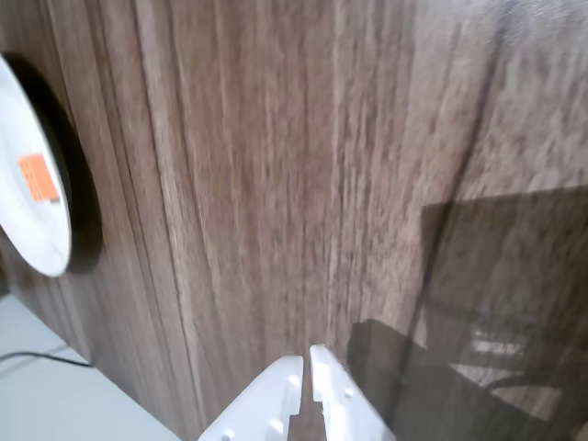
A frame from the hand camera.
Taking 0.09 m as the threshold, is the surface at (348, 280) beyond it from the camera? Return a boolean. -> true
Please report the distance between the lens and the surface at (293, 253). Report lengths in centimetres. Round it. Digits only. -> 14
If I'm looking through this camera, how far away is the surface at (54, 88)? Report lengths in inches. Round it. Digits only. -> 9
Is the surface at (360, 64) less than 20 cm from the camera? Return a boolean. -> true
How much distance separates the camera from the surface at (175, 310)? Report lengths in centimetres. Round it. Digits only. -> 22
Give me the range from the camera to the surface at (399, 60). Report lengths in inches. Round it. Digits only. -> 4
